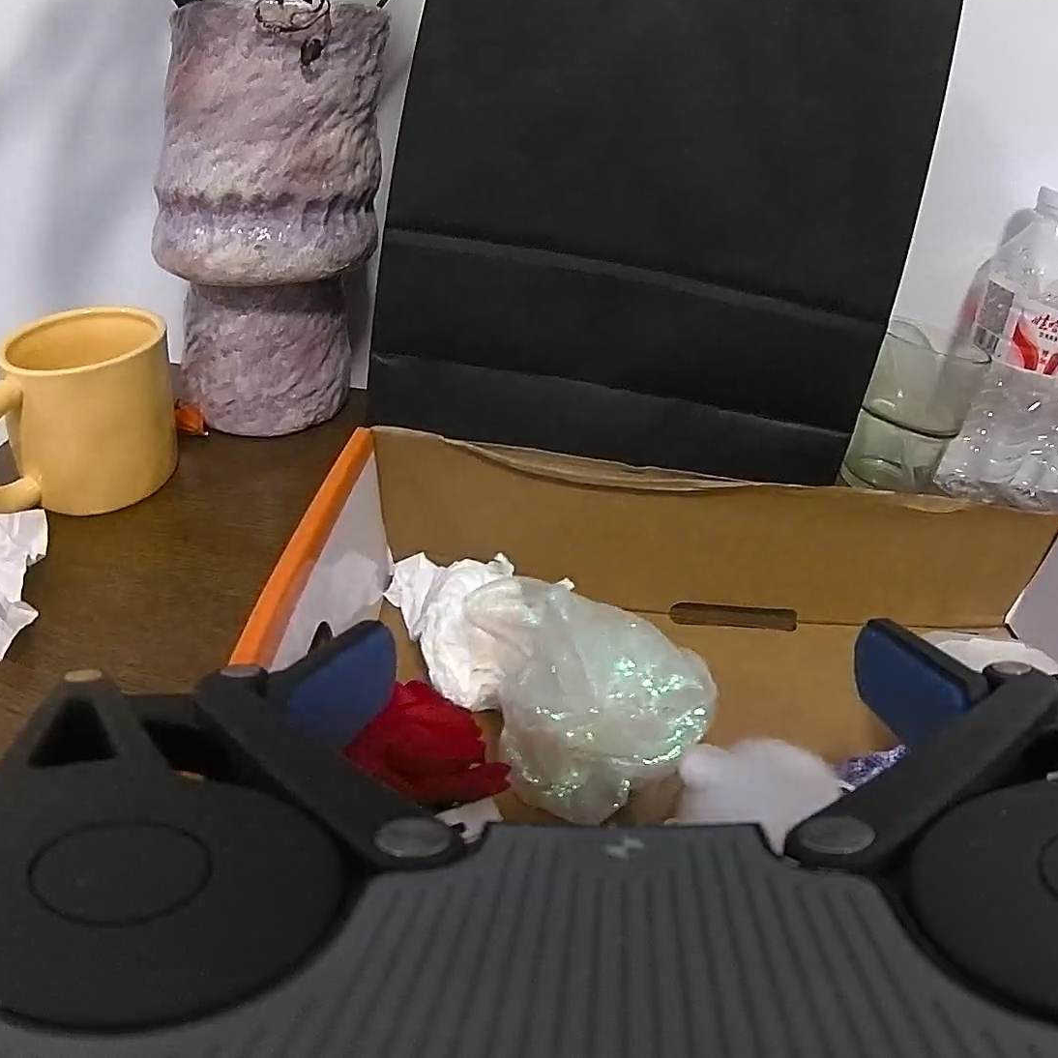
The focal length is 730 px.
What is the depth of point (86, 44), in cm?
35.4
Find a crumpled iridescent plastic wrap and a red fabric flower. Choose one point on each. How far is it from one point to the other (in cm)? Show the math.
Crumpled iridescent plastic wrap: pixel (601, 700), depth ≈ 18.0 cm
Red fabric flower: pixel (426, 740), depth ≈ 16.2 cm
Offset in the image plane ≈ 4.3 cm
Depth offset = 18.0 - 16.2 = 1.8 cm
Total distance = √(offset in the image plane² + depth offset²) = √(4.3² + 1.8²) = 4.7 cm
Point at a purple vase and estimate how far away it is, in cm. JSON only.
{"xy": [264, 207], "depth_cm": 30.8}
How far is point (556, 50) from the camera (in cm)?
29.4
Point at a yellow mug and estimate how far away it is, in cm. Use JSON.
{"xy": [79, 411], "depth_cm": 25.5}
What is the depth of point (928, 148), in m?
0.303
